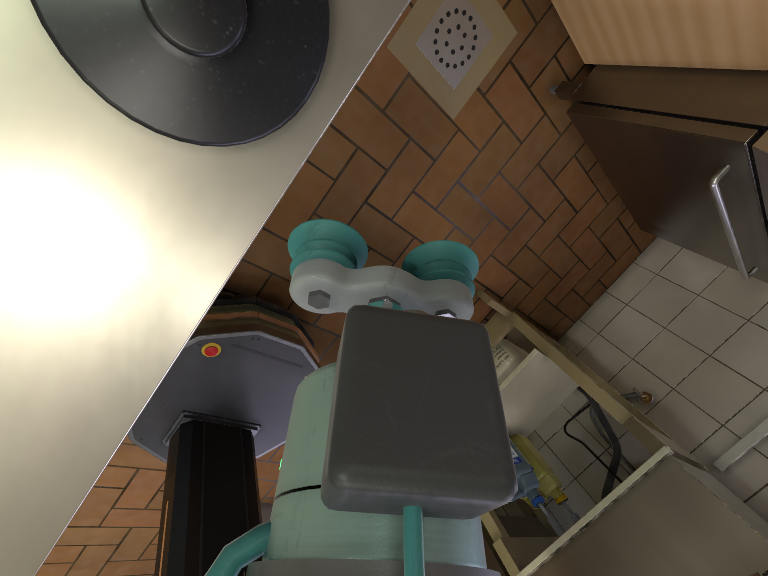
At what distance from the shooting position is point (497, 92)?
1174 mm

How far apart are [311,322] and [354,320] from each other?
132.8 cm

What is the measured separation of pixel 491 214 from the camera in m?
1.421

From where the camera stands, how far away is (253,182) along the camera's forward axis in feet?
0.901

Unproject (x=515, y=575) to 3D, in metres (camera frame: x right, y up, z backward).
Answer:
(0.433, -0.946, -1.205)

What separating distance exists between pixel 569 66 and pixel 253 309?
4.255 feet

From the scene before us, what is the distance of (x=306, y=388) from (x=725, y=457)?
6.388 feet

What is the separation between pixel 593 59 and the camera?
1091 mm

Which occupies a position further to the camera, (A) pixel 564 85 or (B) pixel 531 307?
(B) pixel 531 307

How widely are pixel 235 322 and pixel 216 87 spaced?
91.0 cm

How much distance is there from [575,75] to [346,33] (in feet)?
4.348

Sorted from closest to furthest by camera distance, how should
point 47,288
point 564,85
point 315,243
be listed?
point 315,243 → point 47,288 → point 564,85

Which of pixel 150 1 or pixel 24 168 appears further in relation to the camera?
pixel 24 168

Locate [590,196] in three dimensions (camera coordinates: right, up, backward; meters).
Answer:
(0.883, 0.391, -1.567)

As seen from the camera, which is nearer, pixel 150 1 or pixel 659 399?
pixel 150 1

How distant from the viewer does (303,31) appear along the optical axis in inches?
8.59

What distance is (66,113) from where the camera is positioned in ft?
0.712

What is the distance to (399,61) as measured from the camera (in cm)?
102.2

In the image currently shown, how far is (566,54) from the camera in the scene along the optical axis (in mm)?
1194

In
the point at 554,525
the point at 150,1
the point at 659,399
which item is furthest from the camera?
the point at 659,399

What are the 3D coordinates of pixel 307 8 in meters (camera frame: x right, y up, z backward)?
(-0.045, 0.163, -0.213)

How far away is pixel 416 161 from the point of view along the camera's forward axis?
1194 mm

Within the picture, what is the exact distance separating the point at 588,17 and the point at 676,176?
1.620 ft
